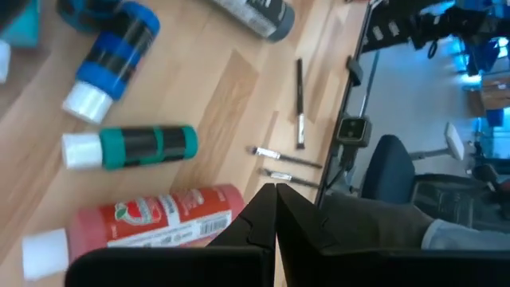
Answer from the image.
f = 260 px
gripper-frame up/down to the blue bottle @ (128, 34) (inches; use signs: + is up)	+2.7
the red bottle @ (170, 220) vs the white cap @ (45, 247) gripper proximity	red bottle
the blue bottle @ (128, 34) offset from gripper (L/R) (inches; use signs: + is right)	-4.2
end effector approach offset of the blue bottle @ (128, 34) (inches)	4.5
